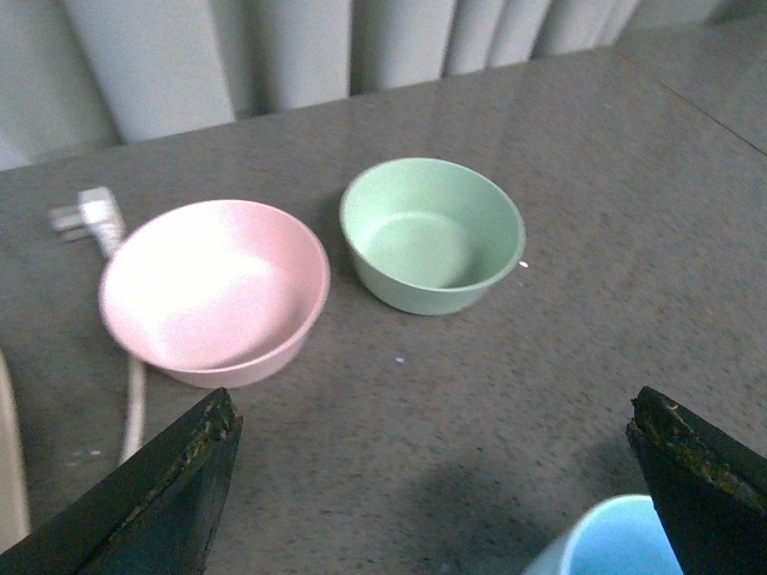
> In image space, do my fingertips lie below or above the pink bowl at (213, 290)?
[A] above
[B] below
B
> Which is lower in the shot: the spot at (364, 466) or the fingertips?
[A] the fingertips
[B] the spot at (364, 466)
B
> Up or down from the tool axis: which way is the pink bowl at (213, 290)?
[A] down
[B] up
A
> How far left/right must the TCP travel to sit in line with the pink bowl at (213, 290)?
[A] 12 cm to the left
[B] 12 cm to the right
A
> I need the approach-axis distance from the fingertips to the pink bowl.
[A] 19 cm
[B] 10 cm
A
